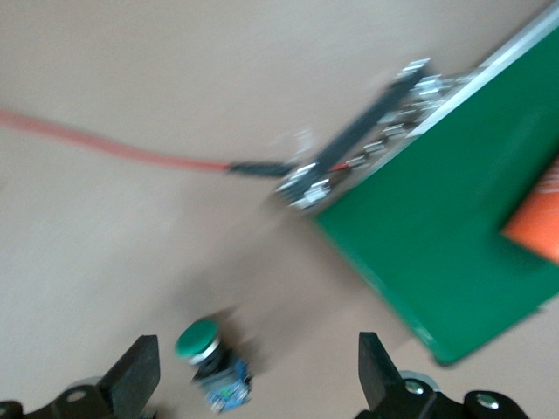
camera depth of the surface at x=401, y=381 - 4.4 in
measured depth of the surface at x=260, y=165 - 10.5 in
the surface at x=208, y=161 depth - 10.5 in
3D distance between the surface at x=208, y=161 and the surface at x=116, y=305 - 6.2 in
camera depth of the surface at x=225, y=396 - 11.6 in
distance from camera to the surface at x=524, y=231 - 8.1 in
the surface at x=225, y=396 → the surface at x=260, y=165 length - 8.0 in
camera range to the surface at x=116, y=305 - 11.9 in
